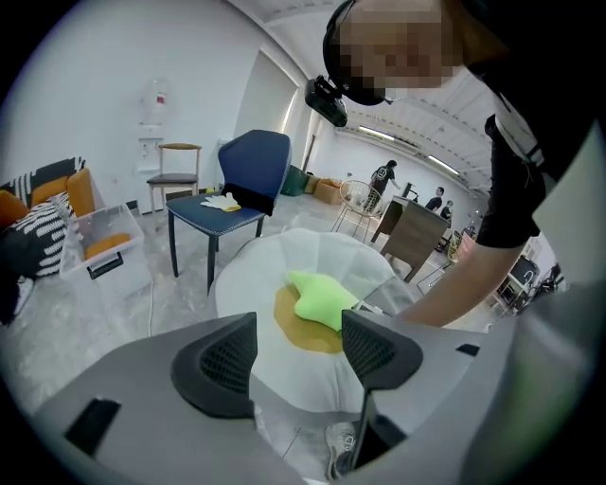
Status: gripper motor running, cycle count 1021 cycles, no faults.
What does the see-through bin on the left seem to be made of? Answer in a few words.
Clear plastic
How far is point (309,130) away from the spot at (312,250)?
Close to 417 cm.
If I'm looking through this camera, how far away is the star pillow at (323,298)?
I'd estimate 47 cm.
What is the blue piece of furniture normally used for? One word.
Sitting
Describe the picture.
A gripper faces a round white and yellow surface with a green star-shaped cushion on it, while a person in black leans in and chairs, a bin and other people are seen in the room behind.
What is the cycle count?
The cycle count is 1021 cycles.
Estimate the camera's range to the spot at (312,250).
Maybe 79 cm.
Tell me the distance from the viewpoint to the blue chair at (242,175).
It's 69 cm away.
